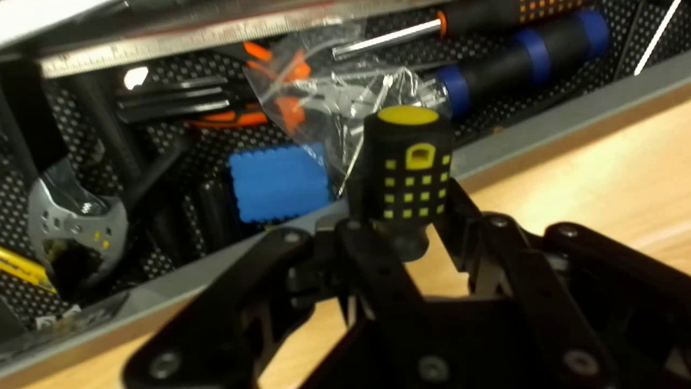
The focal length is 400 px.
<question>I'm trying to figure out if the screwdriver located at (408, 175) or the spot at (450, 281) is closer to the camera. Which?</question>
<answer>screwdriver located at (408, 175)</answer>
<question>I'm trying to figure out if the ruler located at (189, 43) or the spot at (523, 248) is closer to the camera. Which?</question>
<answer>spot at (523, 248)</answer>
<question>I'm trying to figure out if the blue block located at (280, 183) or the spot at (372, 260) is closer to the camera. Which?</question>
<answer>spot at (372, 260)</answer>
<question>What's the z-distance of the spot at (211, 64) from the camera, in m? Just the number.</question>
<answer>0.235</answer>
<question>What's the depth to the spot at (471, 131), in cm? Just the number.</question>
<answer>27.2</answer>
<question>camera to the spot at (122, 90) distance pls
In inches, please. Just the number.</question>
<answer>8.9</answer>
